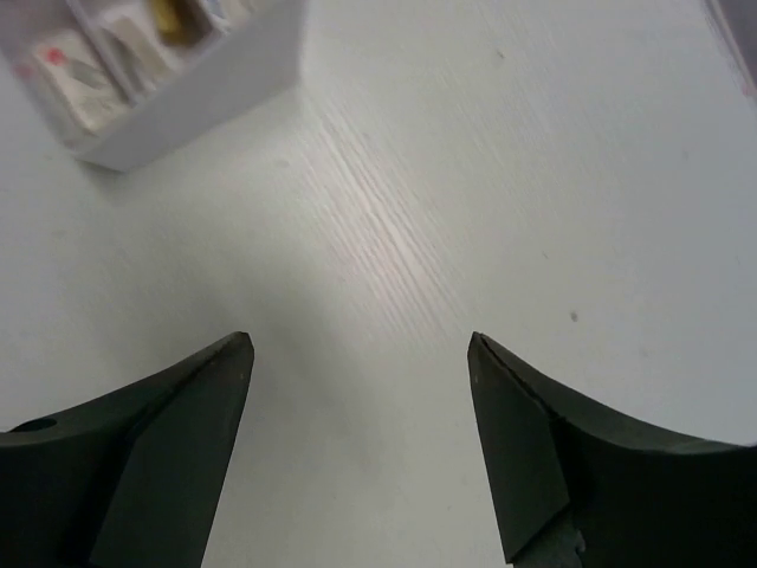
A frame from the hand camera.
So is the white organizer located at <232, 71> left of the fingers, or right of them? My answer: left.
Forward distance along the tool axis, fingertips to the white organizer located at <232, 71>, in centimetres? 16 cm or so.
